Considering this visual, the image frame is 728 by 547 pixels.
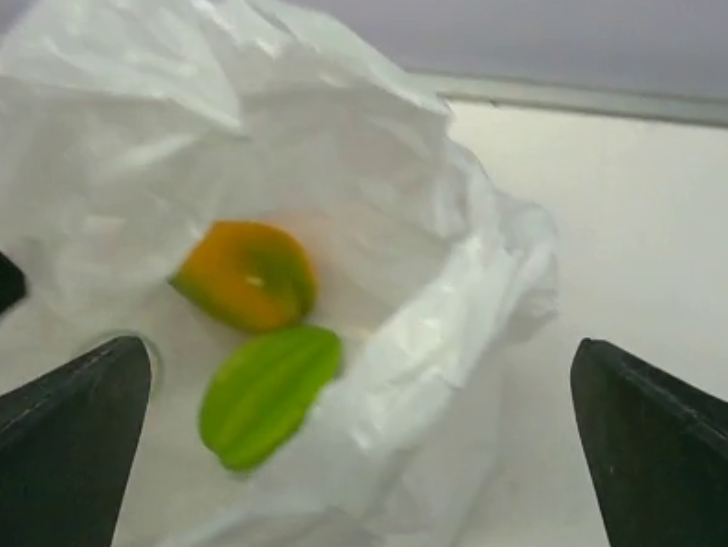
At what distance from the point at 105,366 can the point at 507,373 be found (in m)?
0.353

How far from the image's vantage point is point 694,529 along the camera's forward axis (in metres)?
0.094

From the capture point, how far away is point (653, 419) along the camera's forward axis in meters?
0.106

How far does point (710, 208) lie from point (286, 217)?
0.300m

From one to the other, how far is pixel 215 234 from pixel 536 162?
24.8 centimetres

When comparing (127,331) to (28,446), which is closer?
(28,446)

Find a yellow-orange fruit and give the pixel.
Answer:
(246, 274)

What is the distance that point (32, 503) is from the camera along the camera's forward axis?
0.325ft

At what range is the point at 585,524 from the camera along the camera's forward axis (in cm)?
40.3

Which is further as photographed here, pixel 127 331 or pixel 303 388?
pixel 127 331

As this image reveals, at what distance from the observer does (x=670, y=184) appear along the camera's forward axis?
0.515 metres

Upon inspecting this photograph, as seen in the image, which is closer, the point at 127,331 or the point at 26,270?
the point at 26,270

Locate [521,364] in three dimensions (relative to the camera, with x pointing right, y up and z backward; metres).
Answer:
(0.098, -0.056, -0.452)

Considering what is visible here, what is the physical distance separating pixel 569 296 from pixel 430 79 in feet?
0.734

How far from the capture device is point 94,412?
0.398 feet

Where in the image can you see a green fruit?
(266, 391)

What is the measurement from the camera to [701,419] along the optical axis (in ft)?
0.316

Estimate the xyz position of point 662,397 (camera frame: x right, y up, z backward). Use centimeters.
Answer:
(4.4, -1.8, -10.6)

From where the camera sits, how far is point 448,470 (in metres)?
0.423
